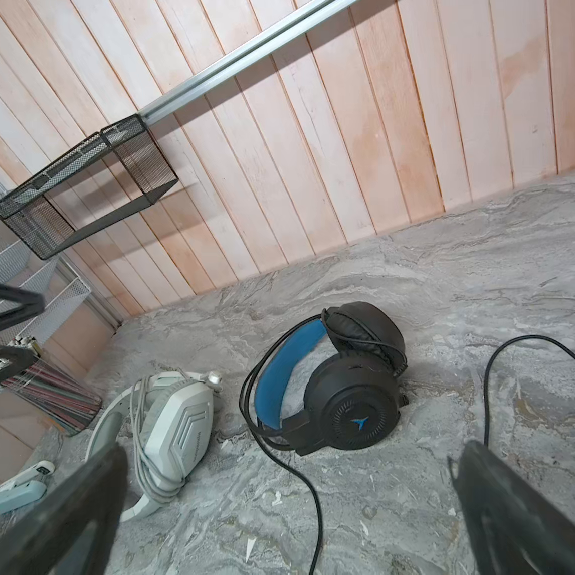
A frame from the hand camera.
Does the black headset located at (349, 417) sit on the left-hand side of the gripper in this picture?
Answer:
nope
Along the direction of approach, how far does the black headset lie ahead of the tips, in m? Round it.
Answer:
Along the tool axis, the black headset sits beyond the tool tip by 0.17 m.
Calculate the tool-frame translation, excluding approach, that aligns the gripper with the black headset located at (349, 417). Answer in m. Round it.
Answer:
The in-plane displacement from the gripper axis to the black headset located at (349, 417) amounts to 0.06 m to the right and 0.19 m down.
